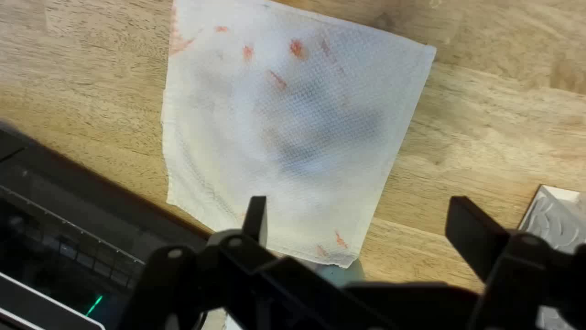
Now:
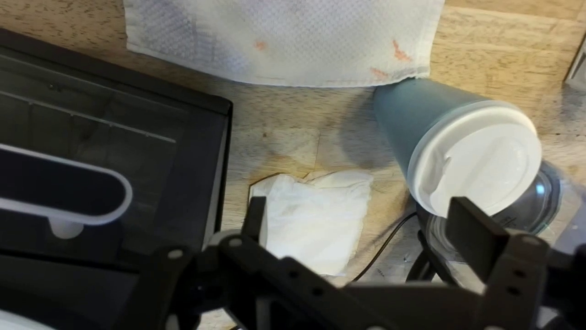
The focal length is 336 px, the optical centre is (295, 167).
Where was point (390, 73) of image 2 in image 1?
[329, 253]
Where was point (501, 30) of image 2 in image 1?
[423, 241]
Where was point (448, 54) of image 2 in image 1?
[380, 247]
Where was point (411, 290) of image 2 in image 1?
on the gripper
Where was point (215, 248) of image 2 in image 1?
on the gripper
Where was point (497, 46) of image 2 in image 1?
[421, 251]
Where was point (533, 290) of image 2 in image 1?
on the gripper
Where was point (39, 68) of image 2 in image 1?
[111, 216]
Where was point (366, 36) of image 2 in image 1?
[315, 225]
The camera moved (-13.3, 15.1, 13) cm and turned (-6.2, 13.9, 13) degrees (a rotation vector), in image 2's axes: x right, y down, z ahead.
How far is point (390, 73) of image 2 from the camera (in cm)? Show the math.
Match in image 1: (329, 253)
Lens distortion: small
Without the rotation = (329, 253) rotated by (6.2, -13.9, -13) degrees = (262, 215)
Shift in y = 215 − 73 = 142 px
Pixels from centre = 215 − 167 = 48 px
Depth = (focal length × move down − pixels from centre × move ahead) / shift = (336 × 15.1 − 48 × 13) / 142 = (5073.6 − 624) / 142 = 4449.6 / 142 = 31.3 cm
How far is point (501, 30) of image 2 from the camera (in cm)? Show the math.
Match in image 1: (423, 241)
Lens distortion: small
Without the rotation = (423, 241) rotated by (6.2, -13.9, -13) degrees = (344, 181)
Shift in x = 344 − 501 = -157 px
Pixels from centre = 344 − 295 = 49 px
Depth = (focal length × move right − pixels from centre × move ahead) / shift = (336 × (-13.3) − 49 × 13) / (-157) = (-4468.8 − 637) / (-157) = -5105.8 / (-157) = 32.5 cm
